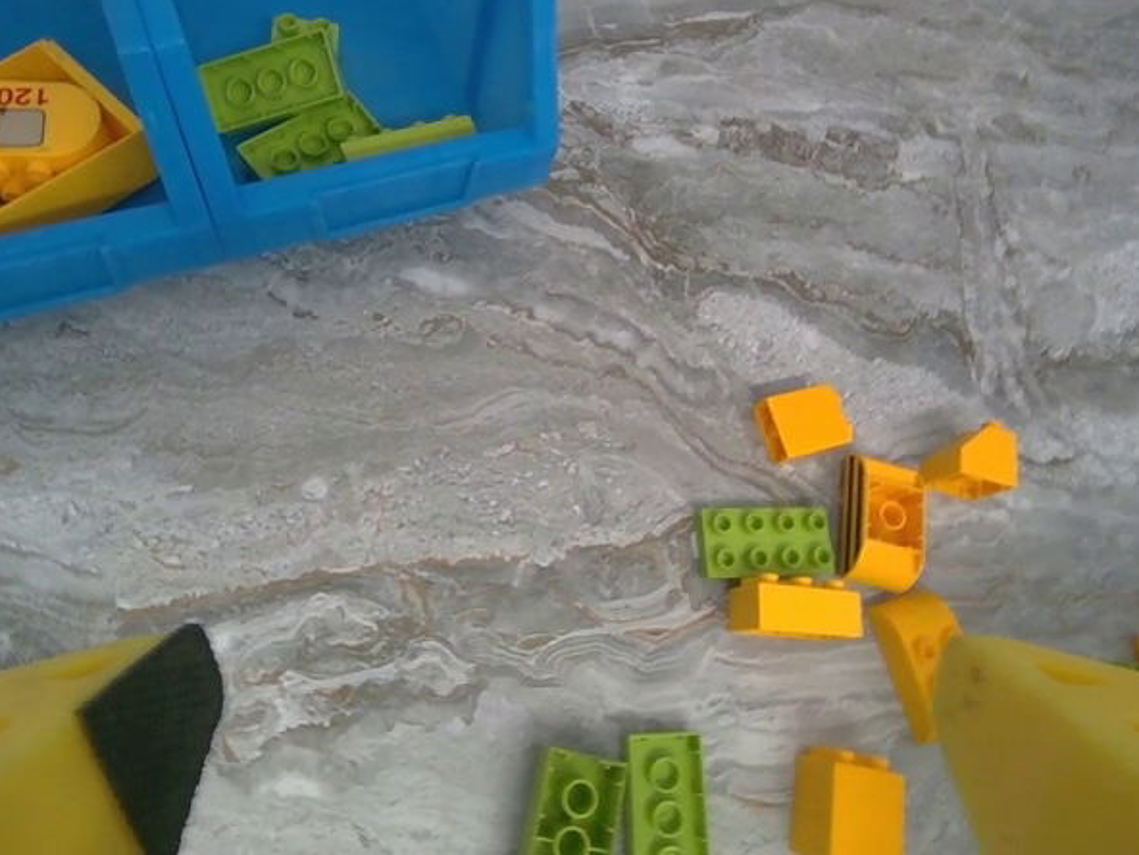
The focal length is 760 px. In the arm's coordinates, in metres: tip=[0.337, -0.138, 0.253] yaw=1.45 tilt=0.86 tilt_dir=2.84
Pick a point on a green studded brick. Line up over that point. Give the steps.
Green studded brick: at (747, 542)
Going straight down, the gripper lands at: (447, 699)
Gap right in the picture ≈ 0.133 m
Gap up in the picture ≈ 0.068 m
Picture right, in the arm's axes = (cos(yaw), sin(yaw)) = (cos(1.45), sin(1.45)) = (0.121, 0.993)
Picture up, in the arm's axes = (-sin(yaw), cos(yaw)) = (-0.993, 0.121)
Move = gap right · picture right + gap up · picture up = 0.133 · (0.121, 0.993) + 0.068 · (-0.993, 0.121) = (-0.051, 0.140) m
New position = tip + move = (0.337, -0.138) + (-0.051, 0.140) = (0.286, 0.002) m
Length of the move = √((-0.051)² + 0.140²) = 0.149 m
Lined up already (within 0.02 m)? 0.149 ≥ 0.02, so no
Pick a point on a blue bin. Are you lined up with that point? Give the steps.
Blue bin: at (443, 12)
Going straight down, the gripper lands at: (447, 699)
Gap right in the picture ≈ -0.026 m
Gap up in the picture ≈ 0.337 m
Picture right, in the arm's axes = (cos(yaw), sin(yaw)) = (cos(1.45), sin(1.45)) = (0.121, 0.993)
Picture up, in the arm's axes = (-sin(yaw), cos(yaw)) = (-0.993, 0.121)
Move = gap right · picture right + gap up · picture up = -0.026 · (0.121, 0.993) + 0.337 · (-0.993, 0.121) = (-0.338, 0.015) m
New position = tip + move = (0.337, -0.138) + (-0.338, 0.015) = (-0.001, -0.123) m
Length of the move = √((-0.338)² + 0.015²) = 0.338 m
Lined up (within 0.02 m)? 0.338 ≥ 0.02, so no
